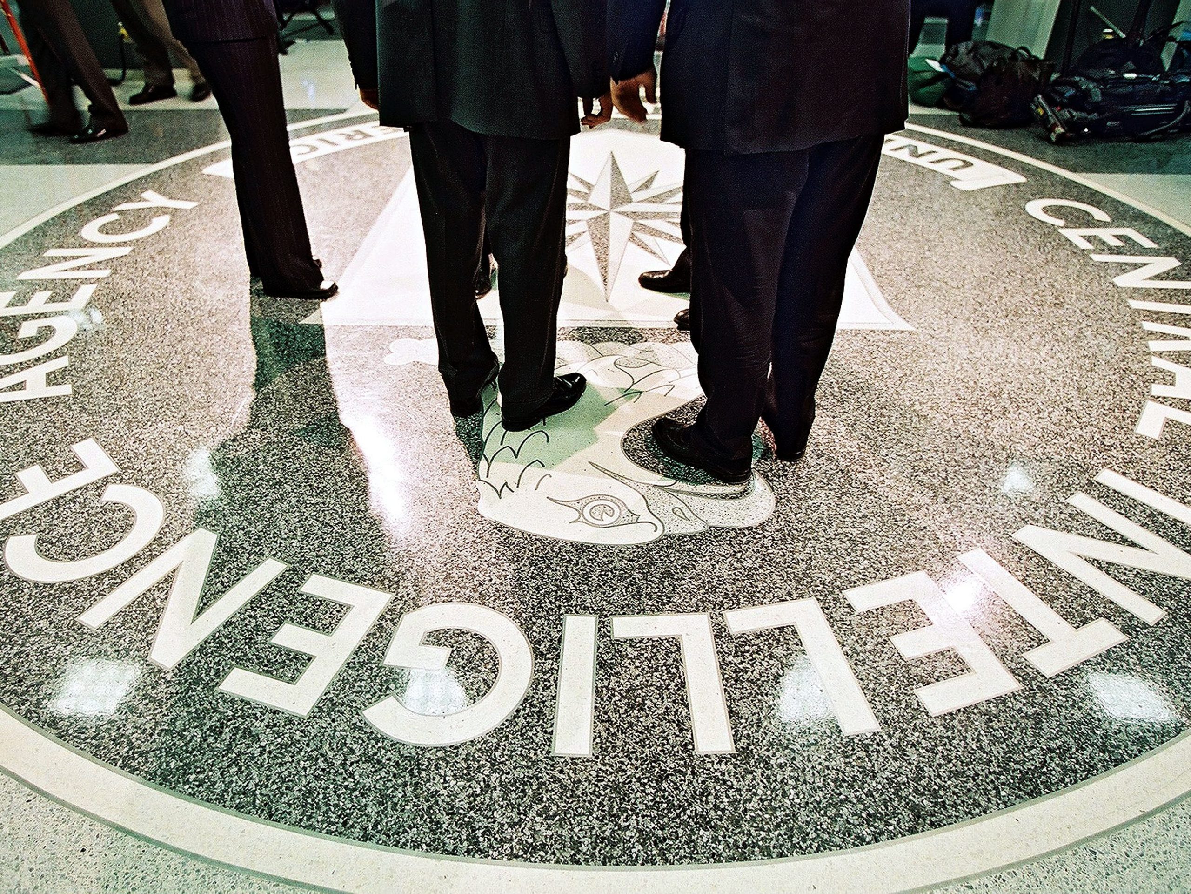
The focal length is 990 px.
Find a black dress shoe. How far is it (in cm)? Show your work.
Location: (691, 454)
Opposite edges: (654, 427), (743, 483)
Span in the image = √((743 - 654)² + (483 - 427)²) = 105 px
Real span ≈ 26.2 cm
Depth = focal length · real span / span in the image = 990 · 26.2 / 105 = 247.0 cm
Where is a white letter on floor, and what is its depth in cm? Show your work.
Location: (184, 597)
Opposite edges: (93, 628), (279, 562)
Span in the image = √((279 - 93)² + (628 - 562)²) = 197 px
Real span ≈ 42.0 cm
Depth = focal length · real span / span in the image = 990 · 42.0 / 197 = 211.1 cm
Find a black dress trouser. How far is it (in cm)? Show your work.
Location: (770, 281)
Opposite edges: (736, 463), (793, 152)
Span in the image = √((793 - 736)² + (463 - 152)²) = 316 px
Real span ≈ 68.6 cm
Depth = focal length · real span / span in the image = 990 · 68.6 / 316 = 214.9 cm
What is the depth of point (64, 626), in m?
2.065
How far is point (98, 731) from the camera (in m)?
1.869
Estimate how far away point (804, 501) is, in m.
2.361
